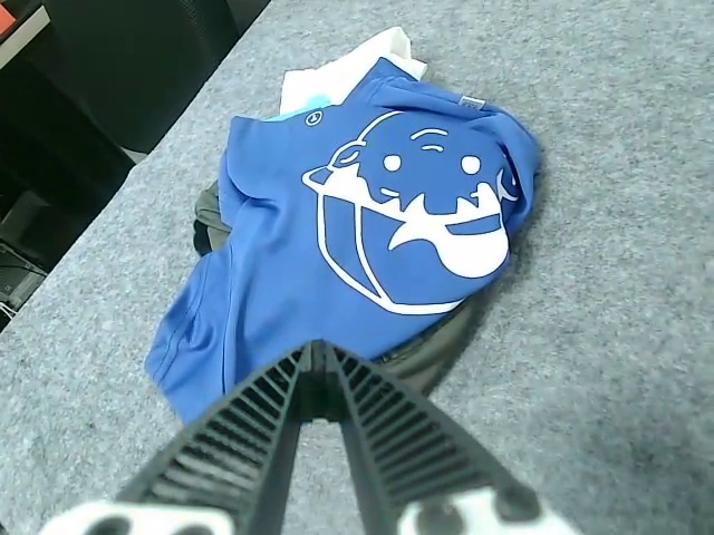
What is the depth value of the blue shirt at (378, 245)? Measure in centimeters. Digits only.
26.3
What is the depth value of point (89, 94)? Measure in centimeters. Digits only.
84.9
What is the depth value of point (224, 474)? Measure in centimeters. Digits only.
8.6
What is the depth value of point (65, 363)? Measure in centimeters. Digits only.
37.8
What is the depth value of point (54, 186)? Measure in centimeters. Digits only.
100.8
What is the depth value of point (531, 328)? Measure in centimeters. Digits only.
26.3
